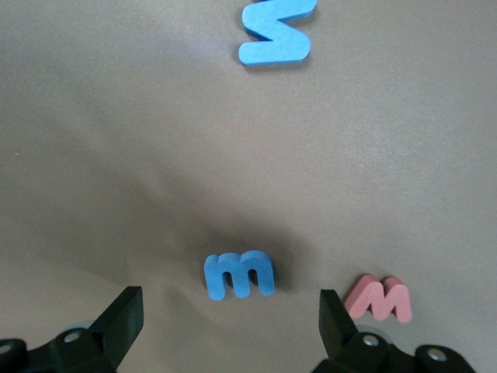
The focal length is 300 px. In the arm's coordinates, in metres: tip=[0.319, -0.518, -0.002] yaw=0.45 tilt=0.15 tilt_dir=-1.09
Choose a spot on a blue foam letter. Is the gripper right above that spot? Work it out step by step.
Blue foam letter: at (235, 264)
Going straight down, the gripper lands at: (232, 295)
Error right in the image ≈ 0.003 m
Error up in the image ≈ 0.022 m
Image right, in the arm's axes = (cos(yaw), sin(yaw)) = (cos(0.45), sin(0.45)) = (0.900, 0.435)
Image up, in the arm's axes = (-sin(yaw), cos(yaw)) = (-0.435, 0.900)
Move = error right × image right + error up × image up = 0.003 × (0.900, 0.435) + 0.022 × (-0.435, 0.900) = (-0.007, 0.021) m
New position = tip + move = (0.319, -0.518) + (-0.007, 0.021) = (0.312, -0.497) m
Length of the move = √((-0.007)² + 0.021²) = 0.022 m
Lined up (within 0.02 m)? 0.022 ≥ 0.02, so no
